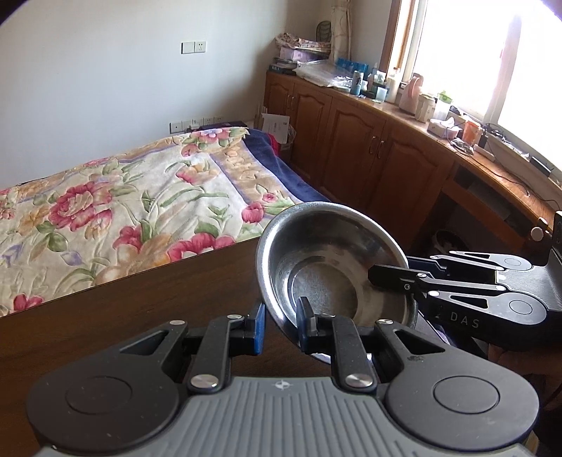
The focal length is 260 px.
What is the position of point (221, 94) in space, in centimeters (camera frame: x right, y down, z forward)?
(-46.5, -110.5, 165.2)

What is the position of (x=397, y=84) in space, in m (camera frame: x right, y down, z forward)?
(0.661, -0.953, 1.228)

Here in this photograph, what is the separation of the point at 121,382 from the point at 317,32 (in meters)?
2.319

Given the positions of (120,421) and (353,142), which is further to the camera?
(353,142)

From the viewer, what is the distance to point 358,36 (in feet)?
4.272

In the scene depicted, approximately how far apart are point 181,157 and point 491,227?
1277 millimetres

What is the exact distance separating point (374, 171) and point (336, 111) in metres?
0.409

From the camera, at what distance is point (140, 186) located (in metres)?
0.805

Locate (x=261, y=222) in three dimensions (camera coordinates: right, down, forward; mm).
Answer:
(-67, -68, 751)

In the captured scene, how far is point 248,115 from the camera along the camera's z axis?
1.883m

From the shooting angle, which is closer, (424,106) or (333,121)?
(424,106)

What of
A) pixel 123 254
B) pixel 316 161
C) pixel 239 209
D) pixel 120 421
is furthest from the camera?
pixel 316 161

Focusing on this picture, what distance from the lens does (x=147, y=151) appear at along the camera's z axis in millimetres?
968

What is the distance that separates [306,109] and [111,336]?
1.637m

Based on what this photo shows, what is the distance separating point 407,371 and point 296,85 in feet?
5.898

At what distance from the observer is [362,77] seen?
1.181 m

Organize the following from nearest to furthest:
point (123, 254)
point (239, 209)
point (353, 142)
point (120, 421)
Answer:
point (120, 421) < point (123, 254) < point (239, 209) < point (353, 142)

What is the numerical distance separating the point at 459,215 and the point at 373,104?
723 mm

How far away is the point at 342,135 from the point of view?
52.37 inches

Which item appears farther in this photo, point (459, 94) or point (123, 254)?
point (459, 94)

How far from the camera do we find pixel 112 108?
49.90 inches

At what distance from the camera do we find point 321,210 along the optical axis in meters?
0.213

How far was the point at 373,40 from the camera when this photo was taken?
1244 mm
